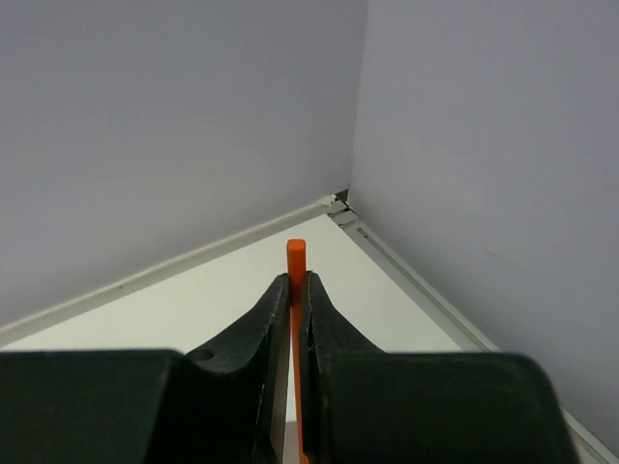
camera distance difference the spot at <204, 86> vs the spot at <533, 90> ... 3.6 in
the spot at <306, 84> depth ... 18.1 in
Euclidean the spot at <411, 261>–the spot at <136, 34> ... 16.2 in
